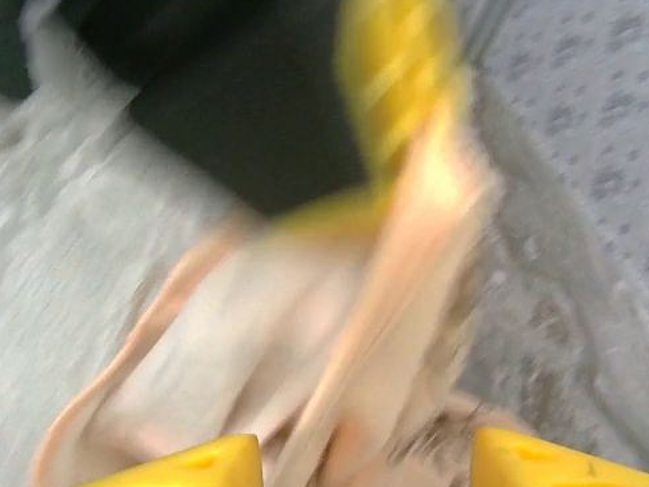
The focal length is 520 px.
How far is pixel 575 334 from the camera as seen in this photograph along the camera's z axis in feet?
1.619

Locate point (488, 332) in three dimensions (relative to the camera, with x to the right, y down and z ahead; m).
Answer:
(0.151, 0.082, 0.468)

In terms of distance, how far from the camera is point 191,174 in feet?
0.335

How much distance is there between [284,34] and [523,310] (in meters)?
0.478

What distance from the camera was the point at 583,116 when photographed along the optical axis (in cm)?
64.2

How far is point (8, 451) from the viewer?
32.1 centimetres

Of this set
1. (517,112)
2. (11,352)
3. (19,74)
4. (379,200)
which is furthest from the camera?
(517,112)

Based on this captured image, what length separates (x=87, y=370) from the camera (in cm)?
36.2

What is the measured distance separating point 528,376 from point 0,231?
448mm

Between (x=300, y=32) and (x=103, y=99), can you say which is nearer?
(x=300, y=32)

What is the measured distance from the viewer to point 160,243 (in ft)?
1.446

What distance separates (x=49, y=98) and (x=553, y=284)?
1.742ft

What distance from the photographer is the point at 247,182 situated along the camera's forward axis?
0.098m

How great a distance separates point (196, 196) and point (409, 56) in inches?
16.04

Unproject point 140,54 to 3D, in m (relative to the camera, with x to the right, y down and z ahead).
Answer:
(-0.032, -0.033, 0.095)

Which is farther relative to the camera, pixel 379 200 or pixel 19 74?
pixel 19 74

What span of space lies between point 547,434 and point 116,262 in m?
0.377

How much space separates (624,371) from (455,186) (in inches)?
18.99

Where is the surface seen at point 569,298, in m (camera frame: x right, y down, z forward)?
(0.255, 0.057, 0.523)

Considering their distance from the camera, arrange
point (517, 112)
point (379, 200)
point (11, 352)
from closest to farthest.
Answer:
point (379, 200), point (11, 352), point (517, 112)

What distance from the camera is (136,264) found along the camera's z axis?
42.2cm

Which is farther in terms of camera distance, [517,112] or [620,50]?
[517,112]

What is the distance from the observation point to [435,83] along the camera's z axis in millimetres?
105
